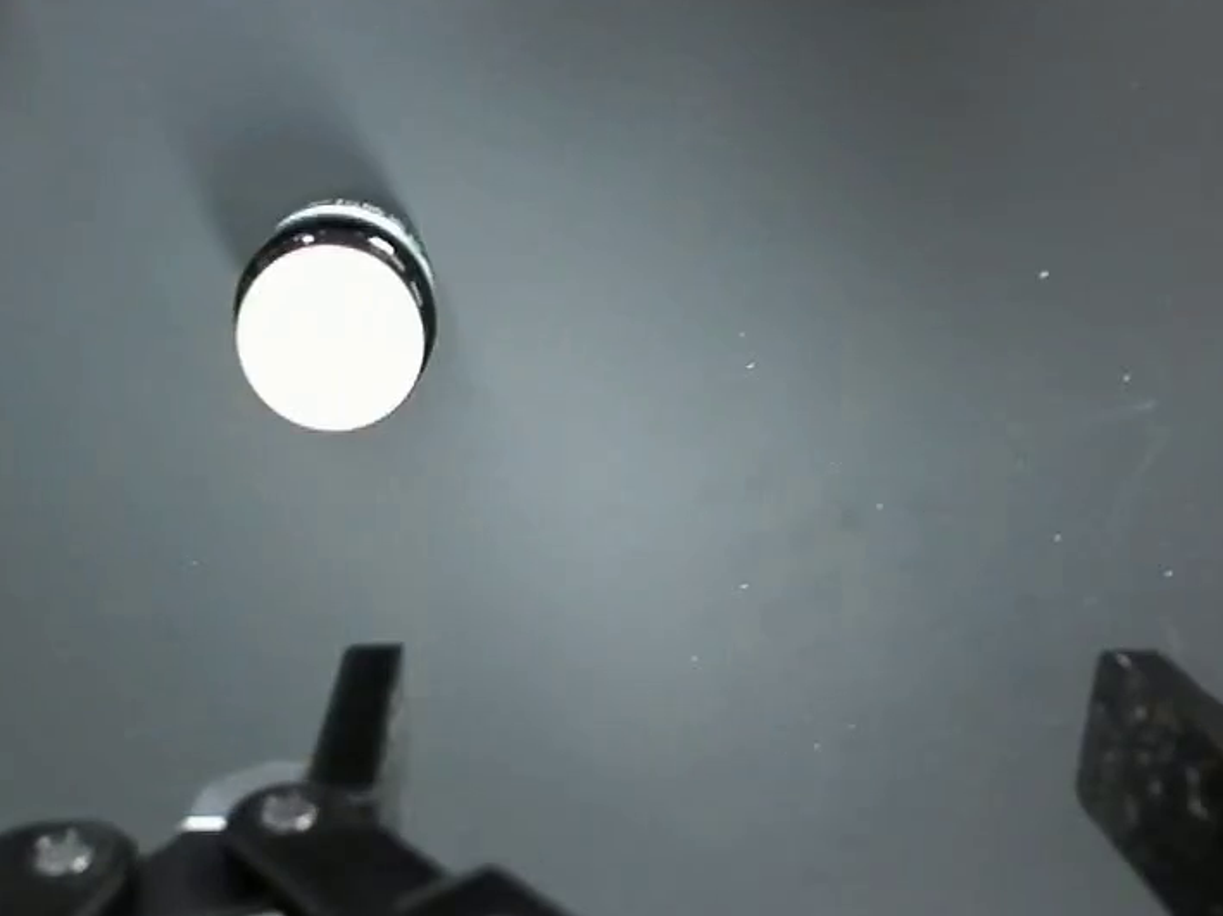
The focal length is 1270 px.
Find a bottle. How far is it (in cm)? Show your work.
Position in the image: (332, 338)
Edges: (233, 315), (435, 315)
Span in pixels = 435 - 233 = 202 px
Real span ≈ 5.9 cm
Depth = focal length · real span / span in pixels = 1270 · 5.9 / 202 = 37.1 cm
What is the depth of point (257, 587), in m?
0.522
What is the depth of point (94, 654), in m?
0.526
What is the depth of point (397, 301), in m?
0.371
